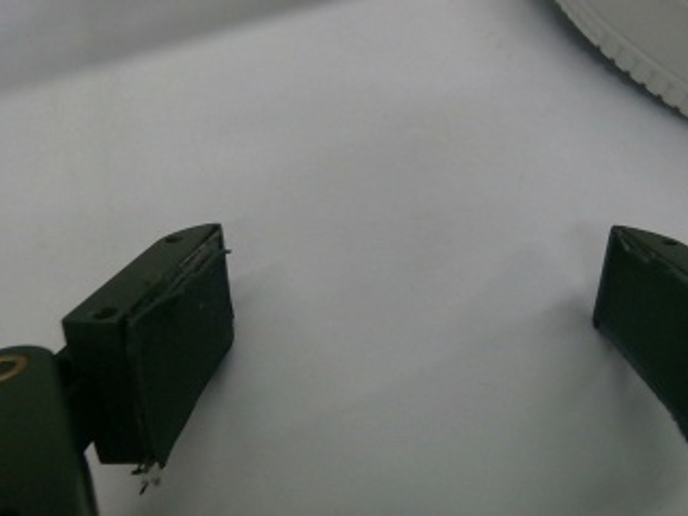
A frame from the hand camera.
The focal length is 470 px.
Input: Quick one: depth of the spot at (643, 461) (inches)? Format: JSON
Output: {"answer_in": 4}
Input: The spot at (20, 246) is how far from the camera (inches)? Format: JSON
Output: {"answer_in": 5}
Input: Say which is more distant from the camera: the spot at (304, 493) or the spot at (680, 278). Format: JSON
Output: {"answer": "spot at (304, 493)"}
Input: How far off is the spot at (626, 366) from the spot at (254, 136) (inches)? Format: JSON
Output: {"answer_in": 4}
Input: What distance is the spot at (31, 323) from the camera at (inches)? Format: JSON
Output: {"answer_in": 5}
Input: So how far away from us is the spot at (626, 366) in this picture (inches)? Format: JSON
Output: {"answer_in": 4}
